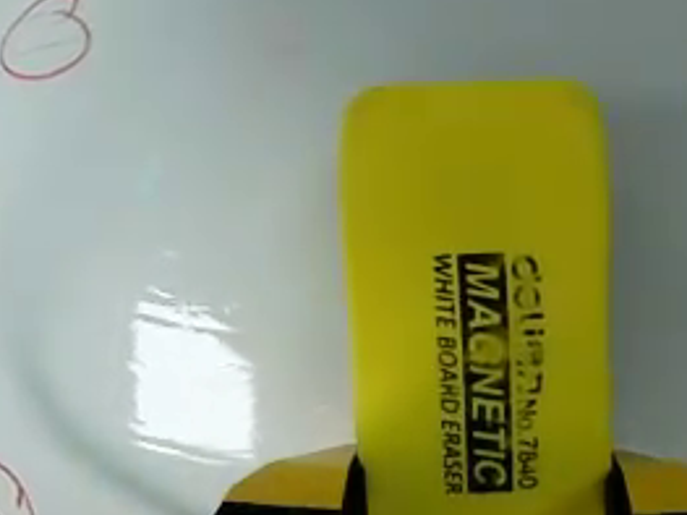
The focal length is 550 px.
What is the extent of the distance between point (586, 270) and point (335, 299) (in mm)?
62

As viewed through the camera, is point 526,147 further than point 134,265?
No

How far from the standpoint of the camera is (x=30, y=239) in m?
0.15

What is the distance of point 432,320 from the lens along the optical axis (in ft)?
0.29

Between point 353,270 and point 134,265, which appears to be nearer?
point 353,270

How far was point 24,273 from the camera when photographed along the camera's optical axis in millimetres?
154

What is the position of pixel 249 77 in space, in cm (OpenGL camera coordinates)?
(-2.5, 4.5, -13.4)

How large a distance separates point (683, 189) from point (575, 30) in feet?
0.15

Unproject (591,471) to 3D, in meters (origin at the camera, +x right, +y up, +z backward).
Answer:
(0.040, -0.037, -0.081)

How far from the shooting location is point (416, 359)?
8.8cm

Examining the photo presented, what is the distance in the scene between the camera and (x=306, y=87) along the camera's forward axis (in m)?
0.13

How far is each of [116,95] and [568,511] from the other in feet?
0.49

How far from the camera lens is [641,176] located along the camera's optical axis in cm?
11.1

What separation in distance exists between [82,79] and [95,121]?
0.02 metres

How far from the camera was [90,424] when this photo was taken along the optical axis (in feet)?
0.49

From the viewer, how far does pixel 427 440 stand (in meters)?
0.09

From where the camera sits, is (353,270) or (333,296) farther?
(333,296)

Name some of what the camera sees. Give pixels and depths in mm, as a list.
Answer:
- eraser [479, 325]: 86 mm
